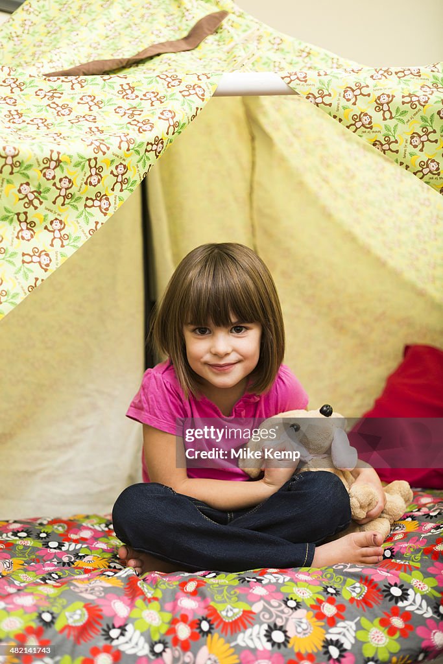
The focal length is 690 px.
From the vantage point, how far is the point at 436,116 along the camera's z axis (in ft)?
3.84

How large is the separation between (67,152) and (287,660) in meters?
0.83

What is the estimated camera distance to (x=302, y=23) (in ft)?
7.84

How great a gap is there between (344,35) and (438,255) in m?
0.98

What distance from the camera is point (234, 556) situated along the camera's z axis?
1.20 m

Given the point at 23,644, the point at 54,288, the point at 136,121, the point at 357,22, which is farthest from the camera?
the point at 357,22

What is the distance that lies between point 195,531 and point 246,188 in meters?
1.07

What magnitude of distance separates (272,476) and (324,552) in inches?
6.5

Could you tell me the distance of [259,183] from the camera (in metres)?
1.94

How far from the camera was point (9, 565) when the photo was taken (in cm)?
124

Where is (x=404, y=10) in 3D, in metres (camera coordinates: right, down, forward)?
(0.65, -1.15, 2.47)

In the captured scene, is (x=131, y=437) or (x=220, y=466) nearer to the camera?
(x=220, y=466)

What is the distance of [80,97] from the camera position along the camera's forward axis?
3.97ft

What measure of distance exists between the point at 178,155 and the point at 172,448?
89cm

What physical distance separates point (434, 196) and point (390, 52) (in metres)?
0.80

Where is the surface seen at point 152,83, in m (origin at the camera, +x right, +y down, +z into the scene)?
(-0.12, -0.44, 1.22)

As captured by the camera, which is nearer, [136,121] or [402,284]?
[136,121]

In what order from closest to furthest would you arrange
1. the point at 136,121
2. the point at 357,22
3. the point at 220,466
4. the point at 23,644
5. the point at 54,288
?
the point at 23,644, the point at 136,121, the point at 220,466, the point at 54,288, the point at 357,22

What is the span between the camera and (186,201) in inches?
74.6

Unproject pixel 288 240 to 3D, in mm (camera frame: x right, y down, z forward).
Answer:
(189, -258, 1953)

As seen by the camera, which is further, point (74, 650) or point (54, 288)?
point (54, 288)

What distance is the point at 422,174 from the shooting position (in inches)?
47.1

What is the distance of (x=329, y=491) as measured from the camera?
1257mm
